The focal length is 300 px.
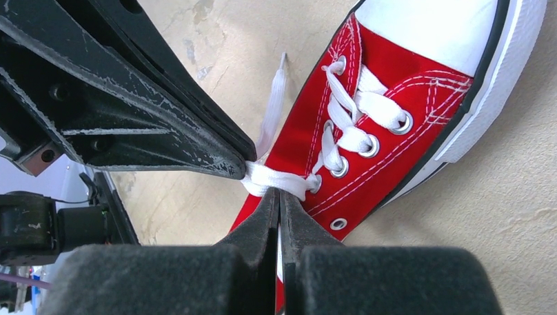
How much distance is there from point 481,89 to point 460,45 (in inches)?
0.70

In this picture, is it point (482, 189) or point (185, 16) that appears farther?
point (185, 16)

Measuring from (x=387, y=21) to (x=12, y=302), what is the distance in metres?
1.881

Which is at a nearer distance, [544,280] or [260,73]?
[544,280]

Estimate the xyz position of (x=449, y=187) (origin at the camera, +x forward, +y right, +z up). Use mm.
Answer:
(145, 84, -15)

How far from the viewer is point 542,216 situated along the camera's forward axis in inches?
4.73

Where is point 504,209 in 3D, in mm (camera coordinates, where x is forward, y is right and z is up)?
(129, 100, -23)

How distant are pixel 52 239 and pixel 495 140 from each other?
0.480 m

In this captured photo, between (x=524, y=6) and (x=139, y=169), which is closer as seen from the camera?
(x=524, y=6)

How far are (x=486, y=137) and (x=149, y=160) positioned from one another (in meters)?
0.157

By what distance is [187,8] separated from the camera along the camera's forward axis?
33.6 centimetres

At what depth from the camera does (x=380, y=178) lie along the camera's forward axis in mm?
127

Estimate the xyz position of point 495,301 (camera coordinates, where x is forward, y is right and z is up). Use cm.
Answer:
(3.1, 2.3, -1.5)

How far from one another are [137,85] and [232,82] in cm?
16.6

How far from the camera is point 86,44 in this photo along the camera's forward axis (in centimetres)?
10.4

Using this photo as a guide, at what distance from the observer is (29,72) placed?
0.368 feet

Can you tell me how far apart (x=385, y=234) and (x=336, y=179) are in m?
0.060

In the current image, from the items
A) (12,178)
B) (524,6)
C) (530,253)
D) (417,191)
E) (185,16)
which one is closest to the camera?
(524,6)

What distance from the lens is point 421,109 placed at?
0.372 feet

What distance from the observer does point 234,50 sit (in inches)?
10.72

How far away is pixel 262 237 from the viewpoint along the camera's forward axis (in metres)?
0.084

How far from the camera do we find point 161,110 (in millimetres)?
114

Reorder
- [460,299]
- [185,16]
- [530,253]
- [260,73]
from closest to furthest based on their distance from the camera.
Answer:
[460,299] < [530,253] < [260,73] < [185,16]
